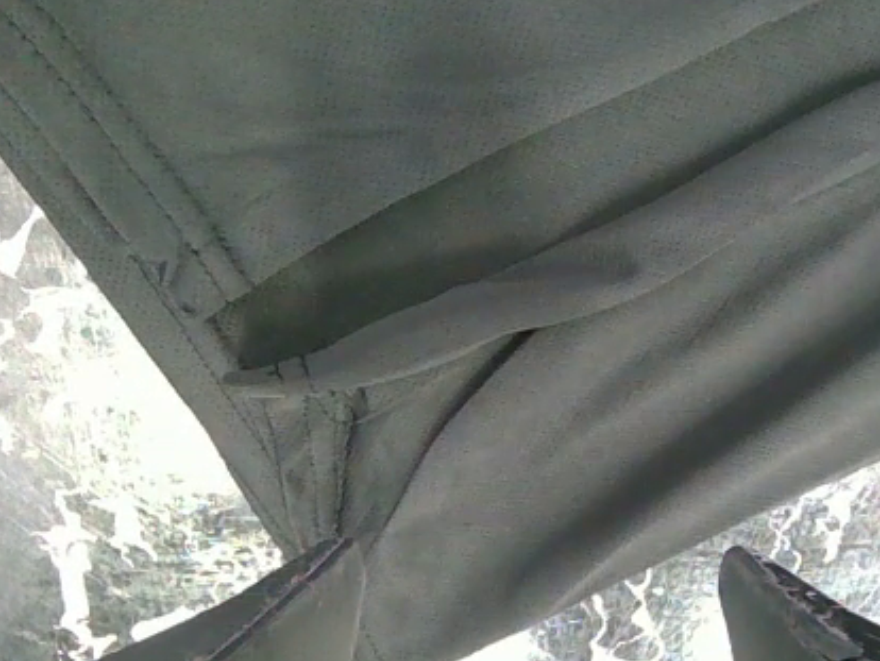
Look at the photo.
[INFO] claw tip to the cloth located at (x=532, y=253) distance (millimeters): 89
